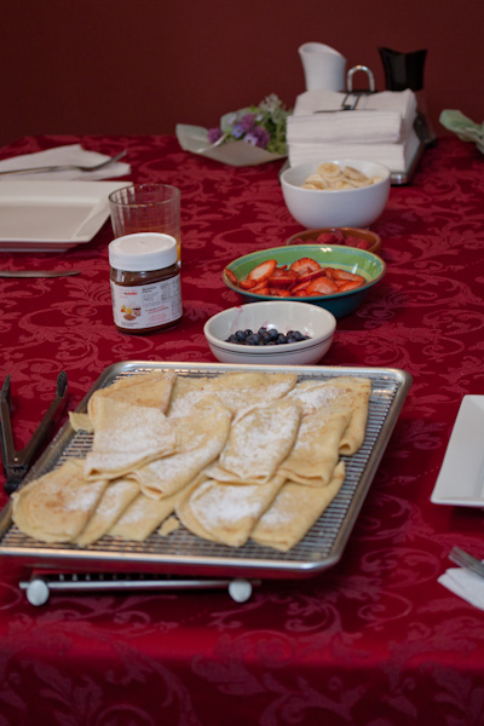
> Is the spot at pixel (36, 200) more in the foreground than the white ceramic bowl @ (269, 321)?
No
> Please report the distance between the lens and the stacked white napkin @ (353, 128). Round it.
7 ft
> Camera distance of the crepe @ (230, 390)? Round it.
4 ft
> From where this photo was taken, how far away is the spot at pixel (447, 570)? Round it.
4 ft
> What's the 3D distance the stacked white napkin @ (353, 128) to the nutella jar @ (145, 282)? Round it.
2 ft
> More than 8 ft between the camera and the nutella jar?
No
